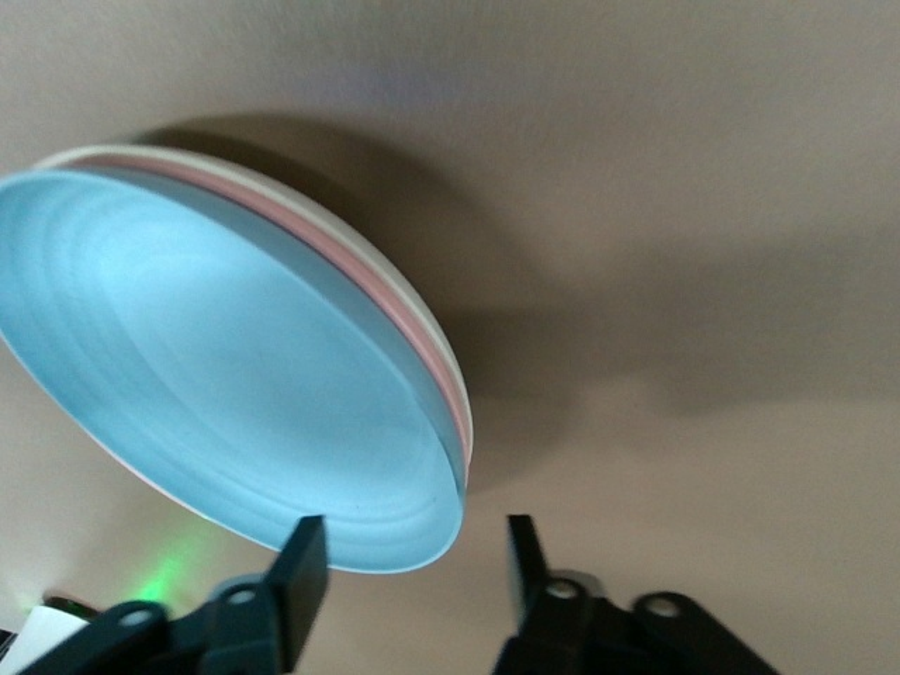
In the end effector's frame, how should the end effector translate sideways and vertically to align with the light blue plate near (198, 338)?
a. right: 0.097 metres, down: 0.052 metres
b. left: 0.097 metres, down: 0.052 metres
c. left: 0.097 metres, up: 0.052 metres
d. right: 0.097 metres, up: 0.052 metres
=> c. left: 0.097 metres, up: 0.052 metres
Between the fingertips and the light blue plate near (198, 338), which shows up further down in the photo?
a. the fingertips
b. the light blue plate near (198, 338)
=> a. the fingertips
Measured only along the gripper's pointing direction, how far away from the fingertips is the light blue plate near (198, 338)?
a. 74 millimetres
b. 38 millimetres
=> a. 74 millimetres
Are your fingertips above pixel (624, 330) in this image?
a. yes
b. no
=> b. no
